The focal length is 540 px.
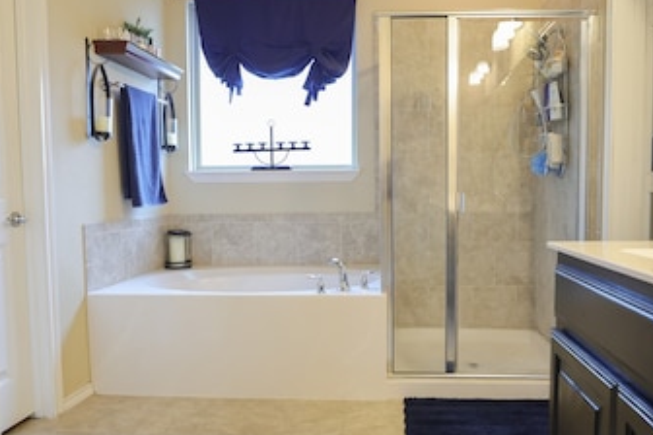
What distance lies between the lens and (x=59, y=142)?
2.63 m

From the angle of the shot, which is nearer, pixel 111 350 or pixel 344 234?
pixel 111 350

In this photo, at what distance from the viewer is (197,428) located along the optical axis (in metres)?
2.39

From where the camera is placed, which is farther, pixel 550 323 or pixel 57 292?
pixel 550 323

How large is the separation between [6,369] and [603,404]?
2.43 m

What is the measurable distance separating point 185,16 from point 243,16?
1.40ft

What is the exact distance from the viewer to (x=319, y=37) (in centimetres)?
363

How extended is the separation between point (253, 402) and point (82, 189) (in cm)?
138

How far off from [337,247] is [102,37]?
1.85 m

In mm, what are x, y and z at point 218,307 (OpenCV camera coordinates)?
(-528, 457, 2725)

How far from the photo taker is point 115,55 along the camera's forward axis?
2.90 m

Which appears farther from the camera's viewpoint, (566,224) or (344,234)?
(344,234)

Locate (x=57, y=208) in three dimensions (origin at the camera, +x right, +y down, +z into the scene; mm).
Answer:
(-1238, -35, 2608)

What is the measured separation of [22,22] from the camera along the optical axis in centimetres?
247

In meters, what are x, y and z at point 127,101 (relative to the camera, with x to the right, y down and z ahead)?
(-1.10, -0.64, 3.12)

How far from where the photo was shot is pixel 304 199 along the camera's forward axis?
3.74m

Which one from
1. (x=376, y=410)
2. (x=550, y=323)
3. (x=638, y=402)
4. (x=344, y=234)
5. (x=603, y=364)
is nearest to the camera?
(x=638, y=402)

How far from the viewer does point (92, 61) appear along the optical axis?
2893 millimetres

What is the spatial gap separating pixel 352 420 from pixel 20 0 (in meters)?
2.36

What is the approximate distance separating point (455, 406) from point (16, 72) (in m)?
2.49

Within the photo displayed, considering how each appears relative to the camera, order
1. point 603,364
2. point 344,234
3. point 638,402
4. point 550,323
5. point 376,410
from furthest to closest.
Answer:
point 344,234 → point 550,323 → point 376,410 → point 603,364 → point 638,402

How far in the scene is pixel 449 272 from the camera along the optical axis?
3083 millimetres

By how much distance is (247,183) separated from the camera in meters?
3.78
